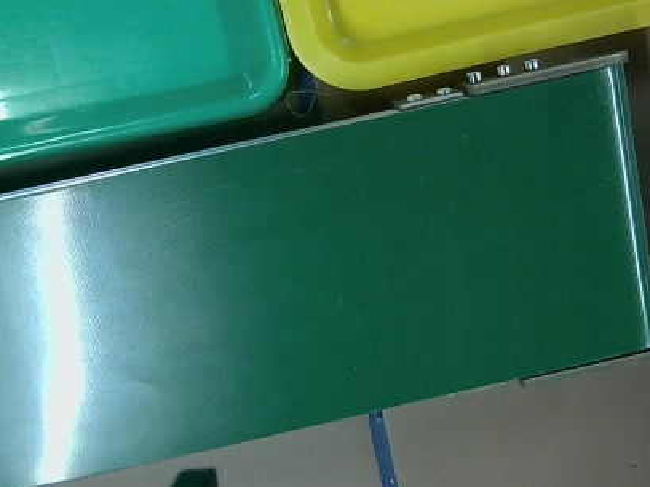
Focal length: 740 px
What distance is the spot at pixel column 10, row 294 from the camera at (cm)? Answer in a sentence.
Looking through the camera, the spot at pixel column 10, row 294 is about 37.2cm away.
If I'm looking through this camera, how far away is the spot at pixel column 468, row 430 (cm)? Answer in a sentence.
From where the picture was taken, the spot at pixel column 468, row 430 is about 47.0cm away.
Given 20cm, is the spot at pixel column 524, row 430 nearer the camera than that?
no
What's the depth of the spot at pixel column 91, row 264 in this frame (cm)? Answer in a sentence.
The spot at pixel column 91, row 264 sits 36.9cm from the camera.
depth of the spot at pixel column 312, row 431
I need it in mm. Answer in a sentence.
The distance between the lens and the spot at pixel column 312, row 431 is 470mm.
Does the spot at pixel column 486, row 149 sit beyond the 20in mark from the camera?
no
